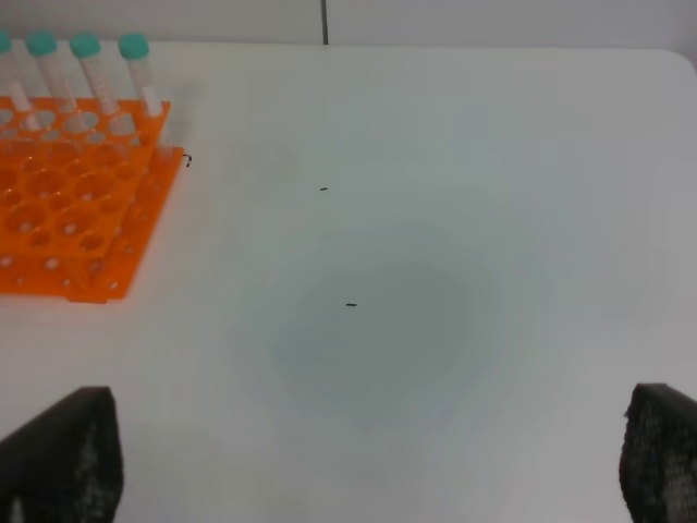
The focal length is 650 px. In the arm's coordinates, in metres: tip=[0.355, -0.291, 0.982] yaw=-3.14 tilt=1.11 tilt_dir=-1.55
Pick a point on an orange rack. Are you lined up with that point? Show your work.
Orange rack: at (83, 195)
Where the gripper would land if lowered straight down: below the image
Gap right in the image ≈ -0.213 m
Gap up in the image ≈ 0.315 m
Image right, in the arm's axes = (cos(yaw), sin(yaw)) = (cos(-3.14), sin(-3.14)) = (-1.000, -0.002)
Image up, in the arm's axes = (-sin(yaw), cos(yaw)) = (0.002, -1.000)
Move = gap right * image right + gap up * image up = -0.213 * (-1.000, -0.002) + 0.315 * (0.002, -1.000) = (0.214, -0.315) m
Goal = tip + move = (0.355, -0.291) + (0.214, -0.315) = (0.569, -0.606) m
Length of the move = sqrt(0.214^2 + (-0.315)^2) = 0.381 m
Lined up (within 0.02 m)? 0.381 >= 0.02, so no
